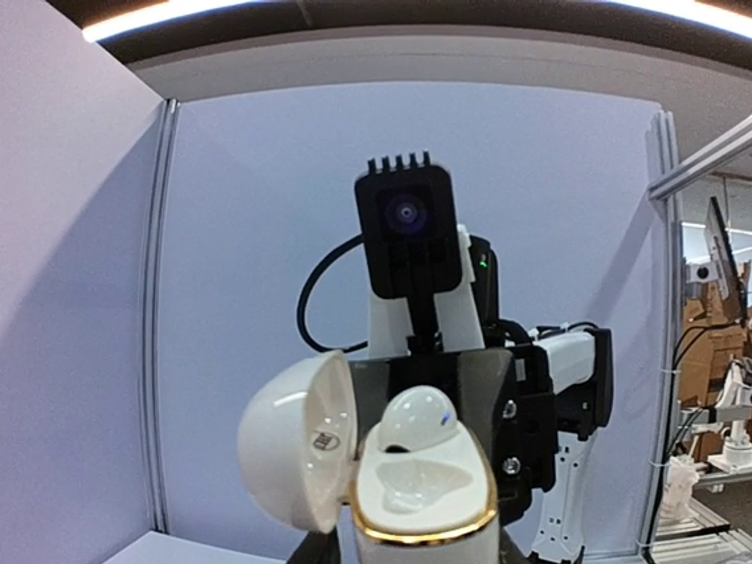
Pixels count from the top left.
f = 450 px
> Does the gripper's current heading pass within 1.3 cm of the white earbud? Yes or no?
no
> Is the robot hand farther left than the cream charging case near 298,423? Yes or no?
no
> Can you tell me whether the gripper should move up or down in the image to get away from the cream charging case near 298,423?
down
